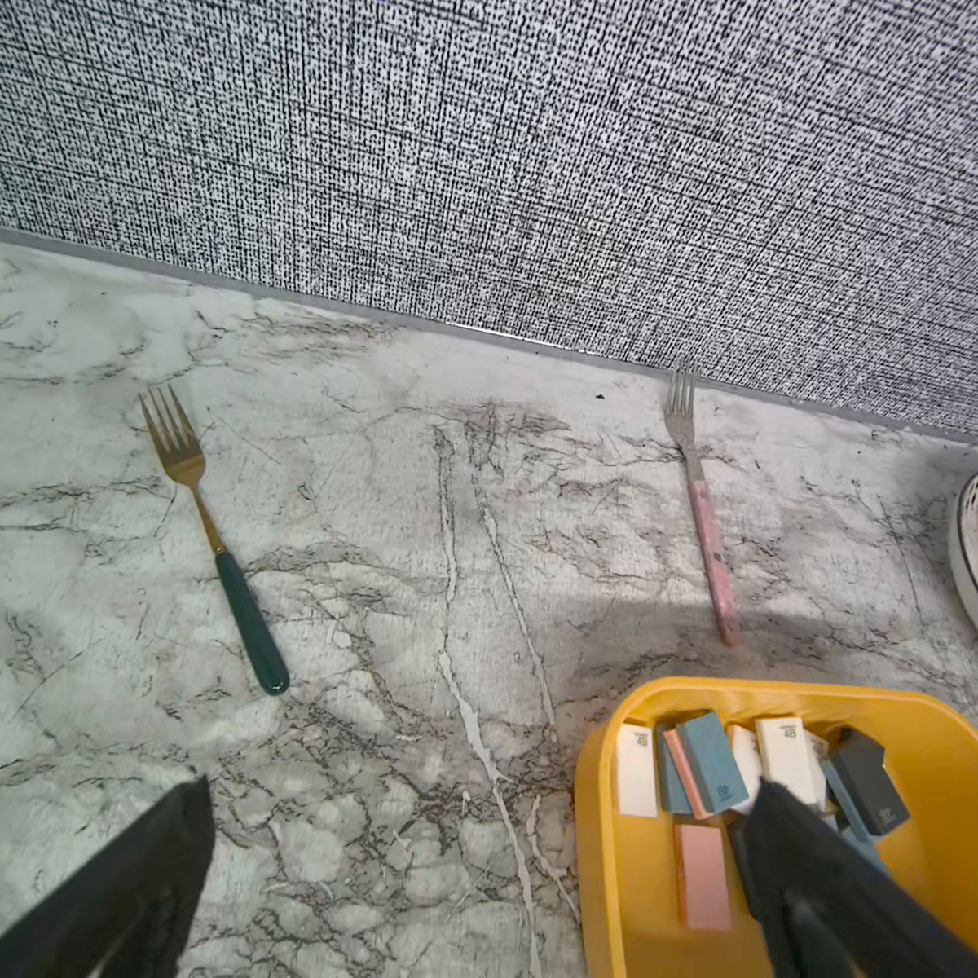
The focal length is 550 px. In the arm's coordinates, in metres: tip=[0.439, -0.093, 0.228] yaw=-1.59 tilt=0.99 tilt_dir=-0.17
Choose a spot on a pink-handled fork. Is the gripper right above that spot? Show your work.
Pink-handled fork: pixel (711, 551)
Spot straight below the gripper: (369, 815)
Offset right in the image ≈ 0.224 m
Offset up in the image ≈ 0.153 m
Image right, in the arm's axes = (cos(yaw), sin(yaw)) = (cos(-1.59), sin(-1.59)) = (-0.019, -1.000)
Image up, in the arm's axes = (-sin(yaw), cos(yaw)) = (1.000, -0.019)
Move = offset right × image right + offset up × image up = 0.224 × (-0.019, -1.000) + 0.153 × (1.000, -0.019) = (0.149, -0.227) m
Target = tip + move = (0.439, -0.093) + (0.149, -0.227) = (0.588, -0.320) m
Length of the move = √(0.149² + (-0.227)²) = 0.272 m
Lined up (within 0.02 m)? 0.272 ≥ 0.02, so no
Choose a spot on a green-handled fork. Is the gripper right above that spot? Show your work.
Green-handled fork: pixel (243, 610)
Spot straight below the gripper: (369, 815)
Offset right in the image ≈ -0.078 m
Offset up in the image ≈ 0.094 m
Image right, in the arm's axes = (cos(yaw), sin(yaw)) = (cos(-1.59), sin(-1.59)) = (-0.019, -1.000)
Image up, in the arm's axes = (-sin(yaw), cos(yaw)) = (1.000, -0.019)
Move = offset right × image right + offset up × image up = -0.078 × (-0.019, -1.000) + 0.094 × (1.000, -0.019) = (0.095, 0.076) m
Target = tip + move = (0.439, -0.093) + (0.095, 0.076) = (0.534, -0.017) m
Length of the move = √(0.095² + 0.076²) = 0.122 m
Lined up (within 0.02 m)? 0.122 ≥ 0.02, so no
